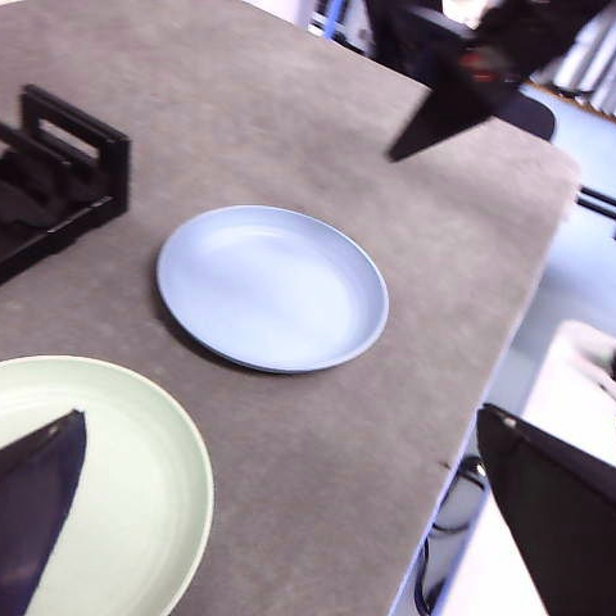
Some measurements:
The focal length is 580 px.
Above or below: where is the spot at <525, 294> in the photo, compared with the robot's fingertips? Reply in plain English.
The spot at <525, 294> appears above the robot's fingertips in the photo.
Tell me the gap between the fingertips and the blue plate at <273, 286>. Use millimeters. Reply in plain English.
The blue plate at <273, 286> sits 393 mm from the gripper's fingertips.
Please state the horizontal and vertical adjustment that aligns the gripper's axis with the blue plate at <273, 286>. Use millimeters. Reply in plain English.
The sideways and vertical offset from the gripper's axis to the blue plate at <273, 286> is 8 mm left and 93 mm down.
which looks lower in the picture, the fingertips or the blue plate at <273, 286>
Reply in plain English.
The fingertips are lower in the picture.
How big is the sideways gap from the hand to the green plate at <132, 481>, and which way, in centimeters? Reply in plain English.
To line the gripper up with the green plate at <132, 481>, it needs to move 9.5 cm left.
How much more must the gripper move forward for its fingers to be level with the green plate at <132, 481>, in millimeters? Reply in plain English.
Moving straight along its axis, the tool tip reaches the level of the green plate at <132, 481> after 193 mm.
